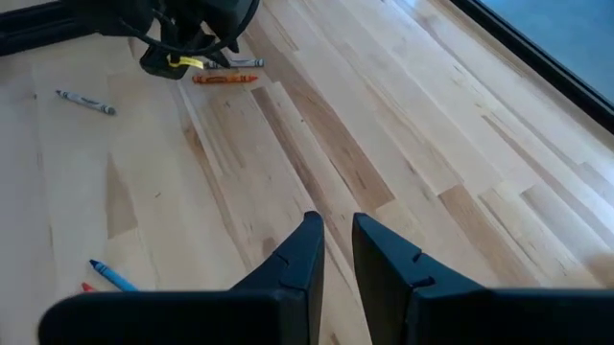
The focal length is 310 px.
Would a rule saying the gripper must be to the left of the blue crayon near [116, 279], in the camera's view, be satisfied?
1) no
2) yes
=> 1)
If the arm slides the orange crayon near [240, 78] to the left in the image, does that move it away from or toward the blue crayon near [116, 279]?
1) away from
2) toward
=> 2)
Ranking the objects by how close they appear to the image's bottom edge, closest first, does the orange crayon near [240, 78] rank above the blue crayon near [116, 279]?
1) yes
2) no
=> 2)
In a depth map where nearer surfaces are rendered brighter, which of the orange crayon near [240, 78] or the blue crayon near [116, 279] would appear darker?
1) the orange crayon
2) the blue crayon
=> 1)
